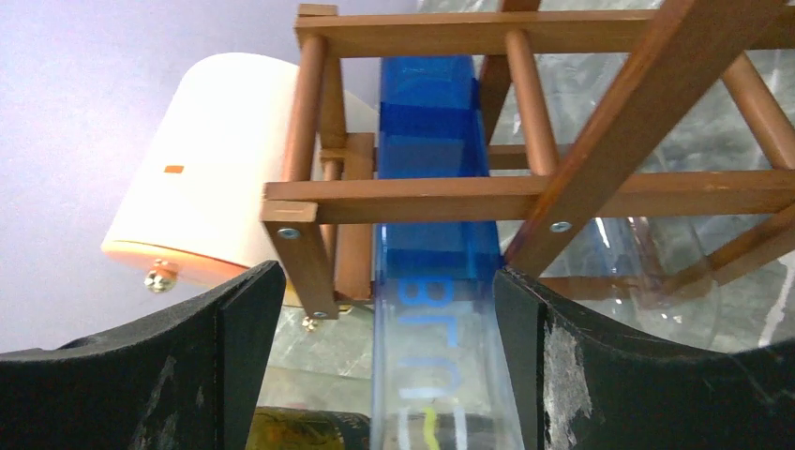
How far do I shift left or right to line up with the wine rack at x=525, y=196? Right 5.1 cm.
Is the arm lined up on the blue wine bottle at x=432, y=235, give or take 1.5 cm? No.
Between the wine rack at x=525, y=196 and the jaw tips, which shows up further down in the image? The jaw tips.
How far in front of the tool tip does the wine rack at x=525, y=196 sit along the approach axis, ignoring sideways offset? 2.4 cm.
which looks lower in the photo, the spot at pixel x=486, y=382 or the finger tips The spot at pixel x=486, y=382.
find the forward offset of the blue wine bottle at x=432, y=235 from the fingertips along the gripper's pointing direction 4.0 cm.
